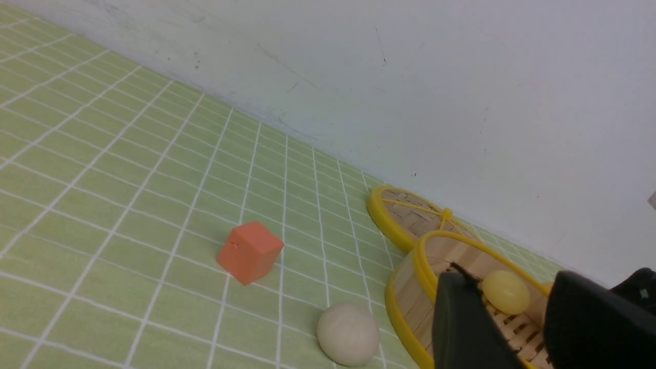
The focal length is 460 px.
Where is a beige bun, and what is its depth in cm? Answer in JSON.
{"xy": [349, 334], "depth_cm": 35.6}
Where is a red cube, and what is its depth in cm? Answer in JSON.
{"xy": [250, 252], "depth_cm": 37.9}
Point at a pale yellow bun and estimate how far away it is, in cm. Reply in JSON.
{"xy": [506, 292], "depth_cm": 51.1}
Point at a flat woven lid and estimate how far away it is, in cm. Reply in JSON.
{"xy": [410, 214], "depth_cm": 68.4}
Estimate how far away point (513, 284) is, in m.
0.517
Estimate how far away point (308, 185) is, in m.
0.654
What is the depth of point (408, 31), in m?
0.732
